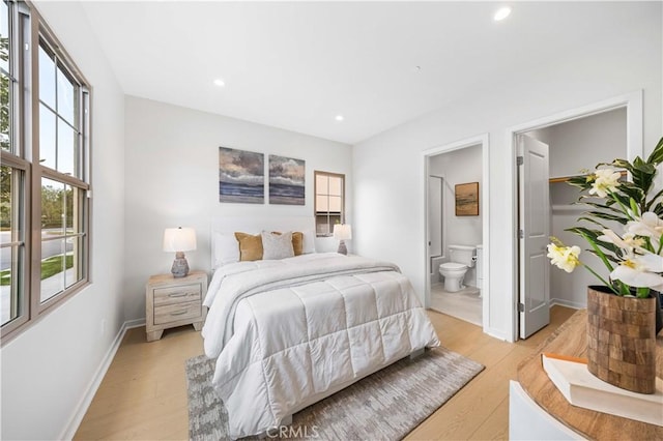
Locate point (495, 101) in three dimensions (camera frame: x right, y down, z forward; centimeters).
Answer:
(171, -124, 262)

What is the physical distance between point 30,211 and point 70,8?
4.39 feet

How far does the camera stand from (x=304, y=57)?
7.16 ft

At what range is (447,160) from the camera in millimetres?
4699

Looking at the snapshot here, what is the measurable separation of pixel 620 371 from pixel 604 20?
2439mm

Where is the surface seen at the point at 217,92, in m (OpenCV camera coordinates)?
(-1.27, -1.42, 2.78)

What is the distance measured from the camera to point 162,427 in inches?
59.3

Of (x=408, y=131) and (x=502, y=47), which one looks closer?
(x=502, y=47)

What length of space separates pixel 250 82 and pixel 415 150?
2240 mm

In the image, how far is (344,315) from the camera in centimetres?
182

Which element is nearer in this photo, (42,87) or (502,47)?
(42,87)

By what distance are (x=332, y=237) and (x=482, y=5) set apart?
339 centimetres

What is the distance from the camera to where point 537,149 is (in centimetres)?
269

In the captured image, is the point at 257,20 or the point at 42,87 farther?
the point at 257,20

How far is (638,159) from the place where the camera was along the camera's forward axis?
959 millimetres

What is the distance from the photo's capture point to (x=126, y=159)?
2828mm

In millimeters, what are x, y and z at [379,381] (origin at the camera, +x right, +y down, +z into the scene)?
(368, 1230, 1915)

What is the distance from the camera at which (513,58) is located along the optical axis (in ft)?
7.18

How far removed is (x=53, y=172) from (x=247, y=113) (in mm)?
2264

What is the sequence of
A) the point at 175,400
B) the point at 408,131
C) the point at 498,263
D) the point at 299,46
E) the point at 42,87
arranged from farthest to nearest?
the point at 408,131
the point at 498,263
the point at 299,46
the point at 175,400
the point at 42,87

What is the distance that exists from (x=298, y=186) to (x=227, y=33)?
2.30m

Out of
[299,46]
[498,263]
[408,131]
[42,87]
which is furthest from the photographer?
[408,131]

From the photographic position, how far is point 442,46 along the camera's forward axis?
2.05 meters
